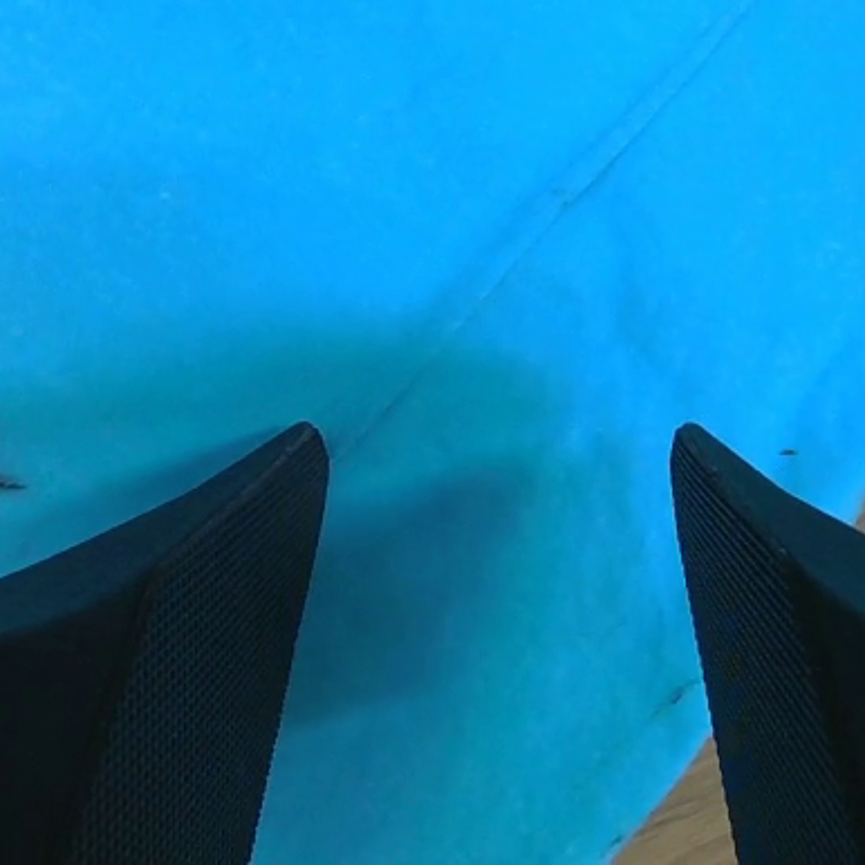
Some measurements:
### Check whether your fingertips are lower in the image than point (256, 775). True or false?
False

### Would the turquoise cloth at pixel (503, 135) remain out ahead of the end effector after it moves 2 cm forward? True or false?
True

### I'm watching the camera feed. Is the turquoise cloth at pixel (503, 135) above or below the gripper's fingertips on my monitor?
Above

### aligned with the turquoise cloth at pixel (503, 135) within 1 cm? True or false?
False

